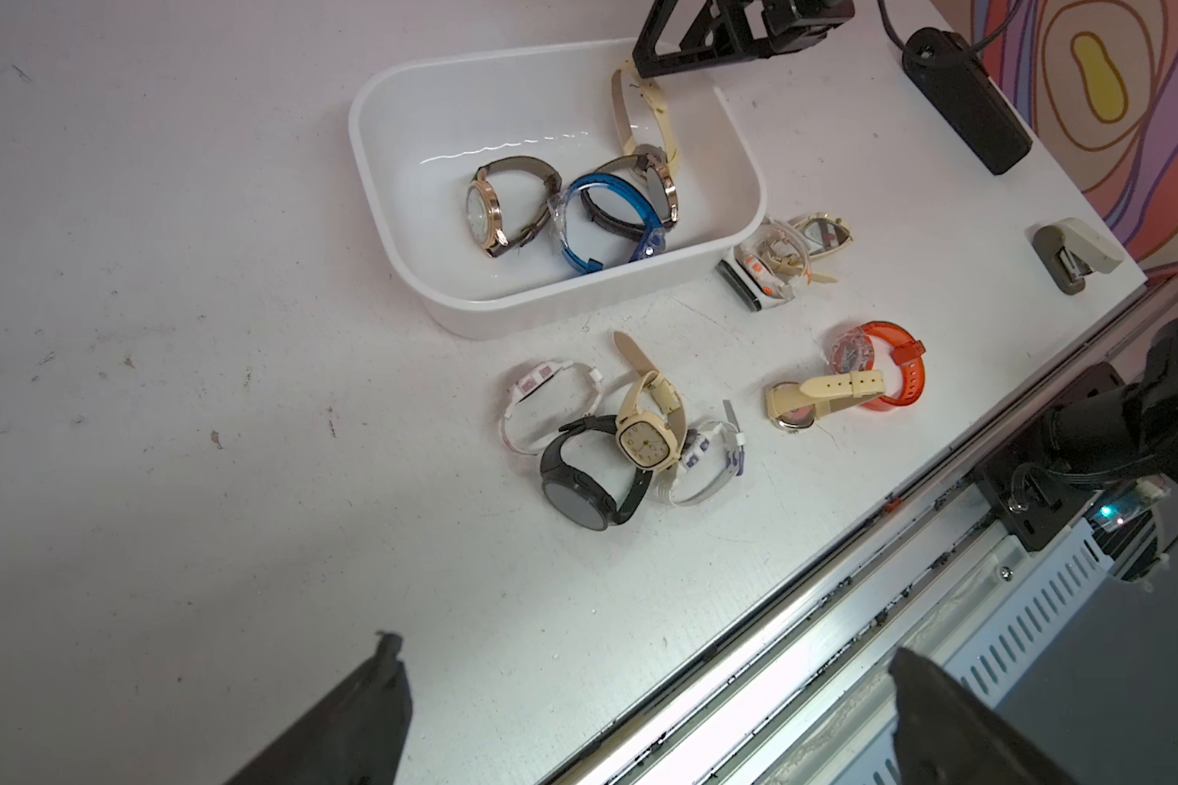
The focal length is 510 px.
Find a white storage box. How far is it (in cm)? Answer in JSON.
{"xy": [439, 115], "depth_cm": 33.8}
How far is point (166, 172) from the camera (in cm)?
31.5
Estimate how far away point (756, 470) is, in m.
0.35
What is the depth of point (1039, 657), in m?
0.35
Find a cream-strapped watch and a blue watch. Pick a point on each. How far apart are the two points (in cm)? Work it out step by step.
Cream-strapped watch: at (810, 400), depth ≈ 33.9 cm
Blue watch: at (627, 191), depth ≈ 36.3 cm
Offset across the image ≈ 18.5 cm
Depth offset = 36.3 - 33.9 = 2.4 cm
Distance = √(offset across the image² + depth offset²) = √(18.5² + 2.4²) = 18.7 cm
